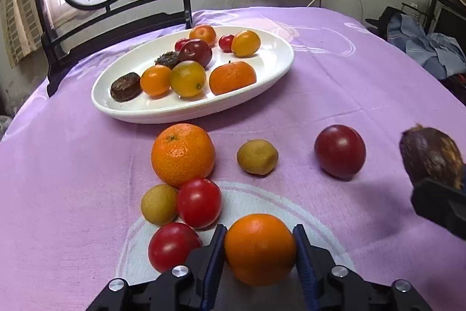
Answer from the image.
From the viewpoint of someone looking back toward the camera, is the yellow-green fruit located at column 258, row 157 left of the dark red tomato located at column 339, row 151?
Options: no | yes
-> no
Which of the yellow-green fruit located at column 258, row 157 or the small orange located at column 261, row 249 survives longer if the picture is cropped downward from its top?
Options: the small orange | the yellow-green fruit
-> the small orange
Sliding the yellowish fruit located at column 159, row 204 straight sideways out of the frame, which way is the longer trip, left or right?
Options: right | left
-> right
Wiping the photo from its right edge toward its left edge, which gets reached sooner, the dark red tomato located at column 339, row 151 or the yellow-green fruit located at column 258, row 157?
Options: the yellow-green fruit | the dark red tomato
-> the dark red tomato
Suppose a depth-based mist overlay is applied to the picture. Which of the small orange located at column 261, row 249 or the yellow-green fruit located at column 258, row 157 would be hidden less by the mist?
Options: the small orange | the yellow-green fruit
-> the small orange
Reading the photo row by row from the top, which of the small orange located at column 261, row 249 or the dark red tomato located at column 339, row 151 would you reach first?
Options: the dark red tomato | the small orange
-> the dark red tomato
